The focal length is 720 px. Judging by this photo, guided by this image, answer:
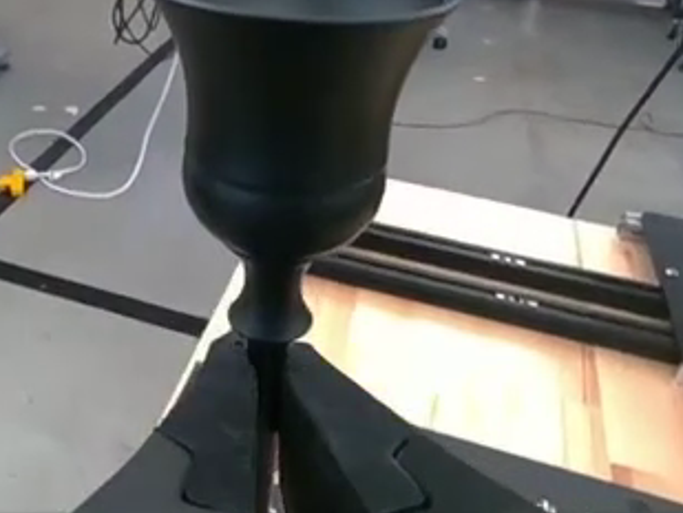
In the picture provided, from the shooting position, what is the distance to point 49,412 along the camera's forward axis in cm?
144.9

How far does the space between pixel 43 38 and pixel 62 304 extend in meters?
1.799

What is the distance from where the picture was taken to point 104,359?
160.3 centimetres

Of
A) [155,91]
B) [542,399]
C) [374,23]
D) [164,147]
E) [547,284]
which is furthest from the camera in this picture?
[155,91]

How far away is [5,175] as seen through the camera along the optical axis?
212.3 centimetres

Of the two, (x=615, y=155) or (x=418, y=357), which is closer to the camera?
(x=418, y=357)

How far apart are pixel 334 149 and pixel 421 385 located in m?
0.464

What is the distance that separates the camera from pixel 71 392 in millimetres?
1505

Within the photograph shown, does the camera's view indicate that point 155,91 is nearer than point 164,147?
No

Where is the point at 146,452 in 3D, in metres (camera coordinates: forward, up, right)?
(0.069, -0.020, -0.019)

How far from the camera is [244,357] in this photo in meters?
0.098

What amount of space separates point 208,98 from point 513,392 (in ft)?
1.638

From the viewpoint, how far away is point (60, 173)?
2187 millimetres

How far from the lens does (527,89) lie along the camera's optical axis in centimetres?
332.1

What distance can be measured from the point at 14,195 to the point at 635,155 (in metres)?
2.259

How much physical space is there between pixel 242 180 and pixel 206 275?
6.082ft

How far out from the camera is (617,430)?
1.772 ft

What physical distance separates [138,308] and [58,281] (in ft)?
0.768

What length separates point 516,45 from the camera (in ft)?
12.267

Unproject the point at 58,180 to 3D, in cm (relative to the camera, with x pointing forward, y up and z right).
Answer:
(215.1, 24.3, -89.4)

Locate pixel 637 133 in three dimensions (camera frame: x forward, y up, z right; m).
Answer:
(3.100, 0.487, 1.144)

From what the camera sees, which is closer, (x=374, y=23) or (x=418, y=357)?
(x=374, y=23)

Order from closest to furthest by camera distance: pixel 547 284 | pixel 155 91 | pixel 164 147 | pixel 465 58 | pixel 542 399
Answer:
1. pixel 542 399
2. pixel 547 284
3. pixel 164 147
4. pixel 155 91
5. pixel 465 58
